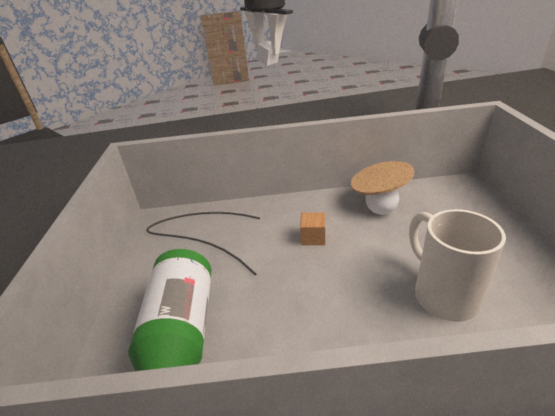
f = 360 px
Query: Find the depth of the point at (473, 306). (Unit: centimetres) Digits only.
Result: 37.0
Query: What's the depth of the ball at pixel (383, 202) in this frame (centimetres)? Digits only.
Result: 51.2
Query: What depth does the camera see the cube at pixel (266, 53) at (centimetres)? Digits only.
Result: 70.7
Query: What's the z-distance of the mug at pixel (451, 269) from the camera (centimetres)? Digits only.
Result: 34.5
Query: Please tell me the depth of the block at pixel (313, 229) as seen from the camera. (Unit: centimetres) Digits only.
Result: 48.1
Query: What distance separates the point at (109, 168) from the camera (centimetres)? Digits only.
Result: 50.8
